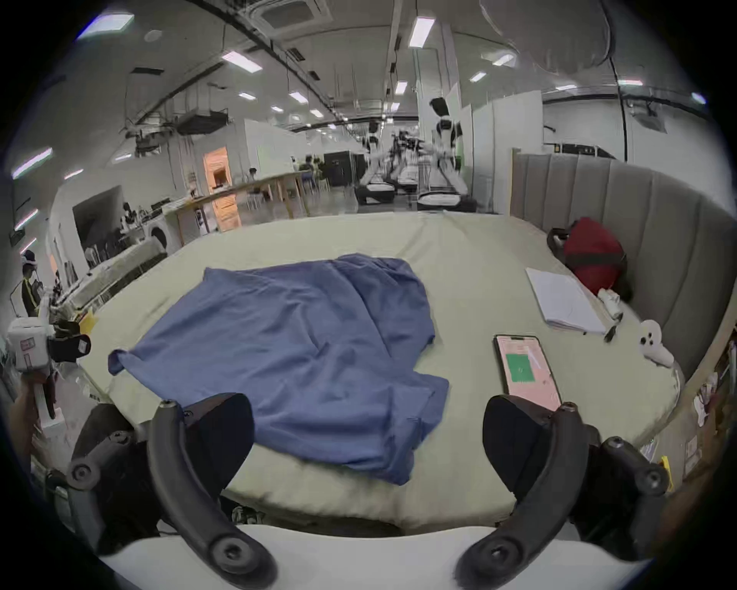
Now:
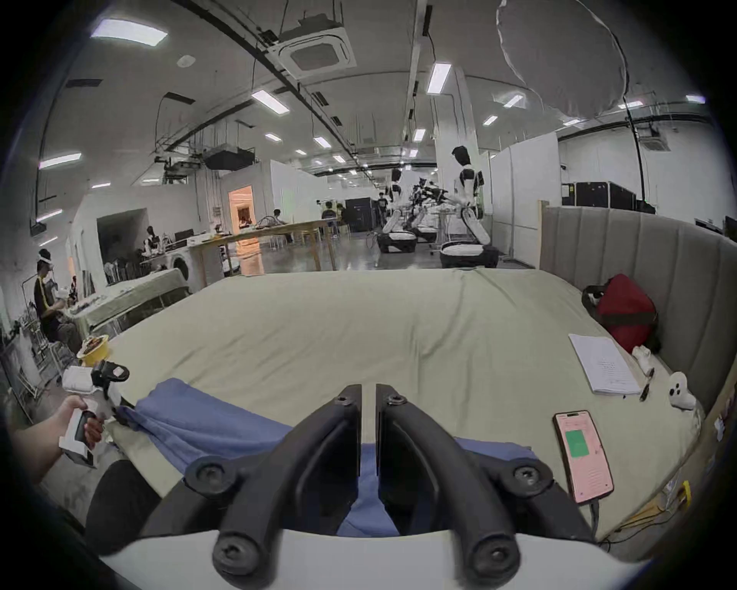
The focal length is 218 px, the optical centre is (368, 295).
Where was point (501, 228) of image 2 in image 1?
[481, 181]
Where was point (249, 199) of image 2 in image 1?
[224, 161]
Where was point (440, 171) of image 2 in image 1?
[421, 124]
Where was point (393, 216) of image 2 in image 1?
[370, 168]
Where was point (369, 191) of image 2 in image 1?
[349, 144]
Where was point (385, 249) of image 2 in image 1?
[363, 201]
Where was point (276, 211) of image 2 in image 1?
[252, 170]
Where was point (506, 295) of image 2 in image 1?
[467, 233]
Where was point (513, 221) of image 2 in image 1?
[493, 174]
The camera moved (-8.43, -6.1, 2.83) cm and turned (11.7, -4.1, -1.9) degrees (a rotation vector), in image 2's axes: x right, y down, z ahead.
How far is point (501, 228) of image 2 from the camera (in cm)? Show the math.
In image 1: (481, 181)
Lens distortion: too large to triangulate
Depth by eye ≈ 309.4 cm
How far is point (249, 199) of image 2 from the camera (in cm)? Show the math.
In image 1: (224, 161)
Lens distortion: too large to triangulate
Depth by eye ≈ 635.0 cm
